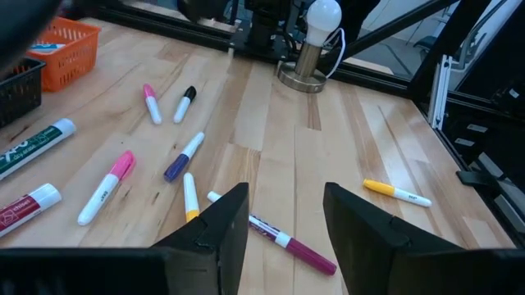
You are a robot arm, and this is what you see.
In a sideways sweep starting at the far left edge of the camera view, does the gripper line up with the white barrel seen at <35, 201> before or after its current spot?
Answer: before
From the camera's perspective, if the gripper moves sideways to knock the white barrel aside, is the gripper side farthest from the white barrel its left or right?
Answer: right
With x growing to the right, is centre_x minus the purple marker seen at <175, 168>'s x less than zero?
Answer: no
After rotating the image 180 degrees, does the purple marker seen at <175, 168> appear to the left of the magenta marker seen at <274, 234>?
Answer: no
